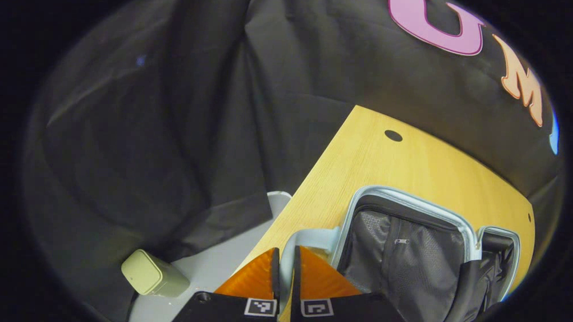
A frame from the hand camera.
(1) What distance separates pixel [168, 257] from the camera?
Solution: 20.8 inches.
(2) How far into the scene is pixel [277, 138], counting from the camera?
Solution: 29.0 inches.
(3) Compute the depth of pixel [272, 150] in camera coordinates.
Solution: 30.5 inches.
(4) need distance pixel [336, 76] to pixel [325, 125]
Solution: 8.4 inches.
